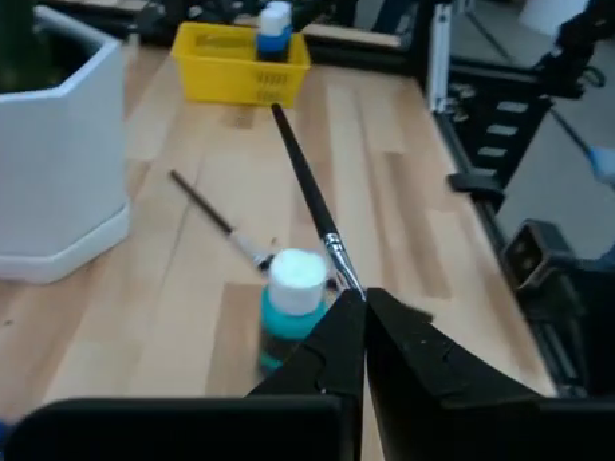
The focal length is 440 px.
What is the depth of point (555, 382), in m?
0.30
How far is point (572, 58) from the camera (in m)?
0.67
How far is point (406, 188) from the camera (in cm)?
45.0
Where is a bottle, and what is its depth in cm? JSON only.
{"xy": [291, 300], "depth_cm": 20.6}
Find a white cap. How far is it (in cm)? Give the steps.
Location: (296, 267)
Edges: (295, 314), (300, 249)
Span in pixels = sqrt((300 - 295)^2 + (314 - 249)^2) = 65 px
Physical span: about 3.2 cm
Distance = focal length * physical span / span in pixels = 440 * 3.2 / 65 = 21.7 cm
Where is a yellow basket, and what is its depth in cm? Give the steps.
Location: (225, 77)
Edges: (176, 59), (305, 71)
Span in pixels = sqrt((305 - 176)^2 + (71 - 59)^2) = 130 px
Physical span: about 14.3 cm
Distance = focal length * physical span / span in pixels = 440 * 14.3 / 130 = 48.4 cm
